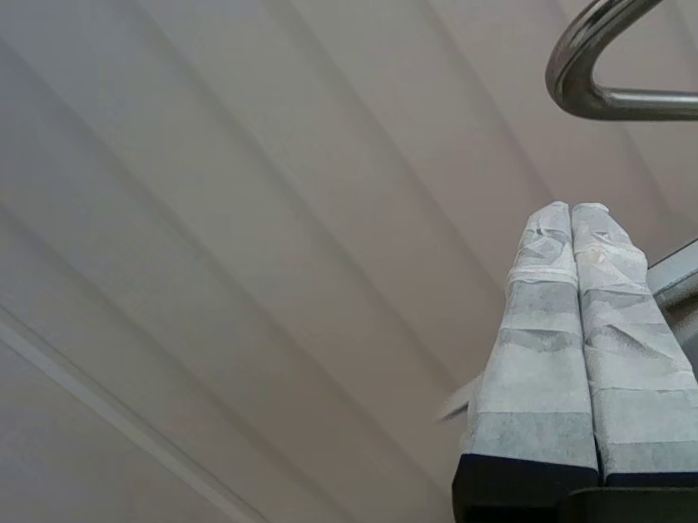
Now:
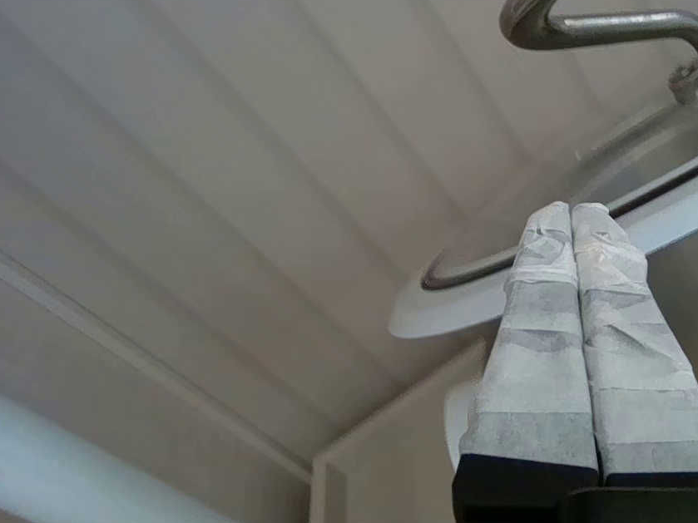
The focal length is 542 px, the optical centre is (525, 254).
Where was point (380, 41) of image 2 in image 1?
[487, 209]
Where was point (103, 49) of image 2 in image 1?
[235, 225]
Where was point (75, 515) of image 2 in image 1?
out of view
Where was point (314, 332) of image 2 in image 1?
[396, 475]
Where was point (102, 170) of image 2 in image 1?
[219, 330]
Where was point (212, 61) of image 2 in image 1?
[330, 232]
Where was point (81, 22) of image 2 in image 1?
[220, 203]
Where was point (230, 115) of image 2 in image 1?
[341, 279]
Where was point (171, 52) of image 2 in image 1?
[294, 225]
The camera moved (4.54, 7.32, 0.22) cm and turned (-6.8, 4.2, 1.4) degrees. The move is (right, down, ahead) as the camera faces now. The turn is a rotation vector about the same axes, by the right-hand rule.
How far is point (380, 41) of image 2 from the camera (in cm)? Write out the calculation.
In image 1: (487, 209)
Lens distortion: small
With the camera's turn undone = (487, 209) rotated by (6.8, -4.2, -1.4) degrees = (444, 144)
Shift in y = 144 - 41 = 103 px
Pixels from centre = 144 - 254 = -110 px
Depth = (focal length · move down - pixels from centre · move ahead) / shift = (542 · 7.32 - (-110) · 0.22) / 103 = (3967.44 - (-24.2)) / 103 = 3991.64 / 103 = 38.8 cm
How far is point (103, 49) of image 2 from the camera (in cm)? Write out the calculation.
In image 1: (235, 225)
Lens distortion: small
With the camera's turn undone = (235, 225) rotated by (6.8, -4.2, -1.4) degrees = (176, 165)
Shift in y = 165 - 49 = 116 px
Pixels from centre = 165 - 254 = -89 px
Depth = (focal length · move down - pixels from centre · move ahead) / shift = (542 · 7.32 - (-89) · 0.22) / 116 = (3967.44 - (-19.58)) / 116 = 3987.02 / 116 = 34.4 cm
